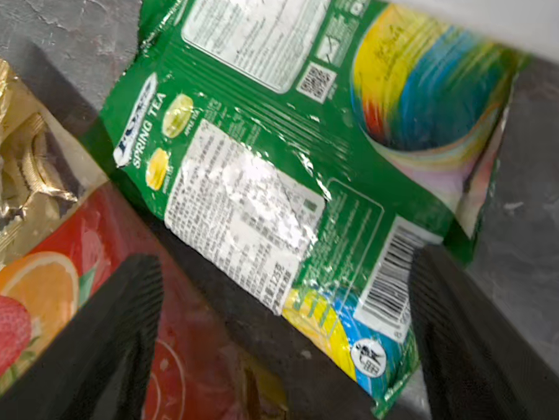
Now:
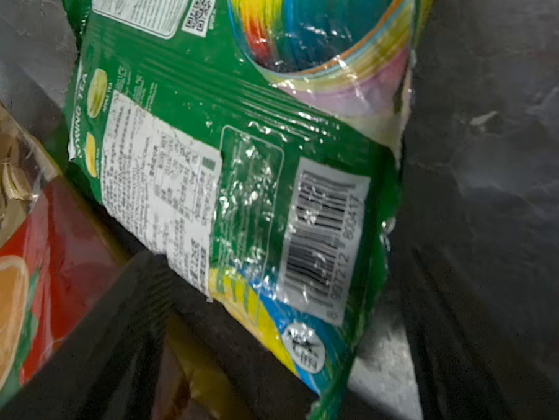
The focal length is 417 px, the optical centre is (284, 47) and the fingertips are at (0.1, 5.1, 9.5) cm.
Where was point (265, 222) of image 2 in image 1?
[357, 259]
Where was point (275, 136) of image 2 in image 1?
[377, 195]
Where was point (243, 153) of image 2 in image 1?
[346, 203]
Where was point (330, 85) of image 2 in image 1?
[427, 167]
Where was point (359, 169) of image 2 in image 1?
[440, 232]
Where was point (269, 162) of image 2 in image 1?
[369, 215]
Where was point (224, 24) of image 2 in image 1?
[344, 99]
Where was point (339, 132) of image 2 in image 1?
[431, 202]
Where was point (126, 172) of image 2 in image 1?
[207, 195]
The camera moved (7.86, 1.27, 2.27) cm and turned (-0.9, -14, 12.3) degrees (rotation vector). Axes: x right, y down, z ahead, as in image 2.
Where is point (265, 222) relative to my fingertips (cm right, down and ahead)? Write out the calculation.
Match in image 1: (357, 259)
Lens distortion: small
Corrected for the turn = (357, 259) rotated by (0.9, 14, -12.3) degrees = (516, 236)
Shift in x = 516 − 265 = 251 px
Pixels from centre = 516 − 284 = 232 px
Depth = (focal length × move right − pixels from centre × move ahead) ÷ shift = (417 × 7.86 − 232 × 2.27) ÷ 251 = (3277.62 − 526.64) ÷ 251 = 2750.98 ÷ 251 = 11.0 cm
Right of the camera ≈ -0.5 cm
Down from the camera ≈ 4.3 cm
From the fingertips = (right, down, depth) − fingertips = (-0.5, 4.3, 11.0) − (0.1, 5.1, 9.5) = (-0.6, -0.8, 1.5) cm
If I closed now, would that point be between the fingertips? no
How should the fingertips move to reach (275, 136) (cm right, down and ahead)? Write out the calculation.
Match in image 1: (377, 195)
Lens distortion: small
Corrected for the turn = (377, 195) rotated by (0.9, 14, -12.3) degrees = (524, 165)
Shift in x = 524 − 275 = 249 px
Pixels from centre = 524 − 284 = 240 px
Depth = (focal length × move right − pixels from centre × move ahead) ÷ shift = (417 × 7.86 − 240 × 2.27) ÷ 249 = (3277.62 − 544.8) ÷ 249 = 2732.82 ÷ 249 = 11.0 cm
Right of the camera ≈ -0.2 cm
Down from the camera ≈ 2.2 cm
From the fingertips = (right, down, depth) − fingertips = (-0.2, 2.2, 11.0) − (0.1, 5.1, 9.5) = (-0.3, -2.9, 1.5) cm
If I closed now, would that point be between the fingertips? no
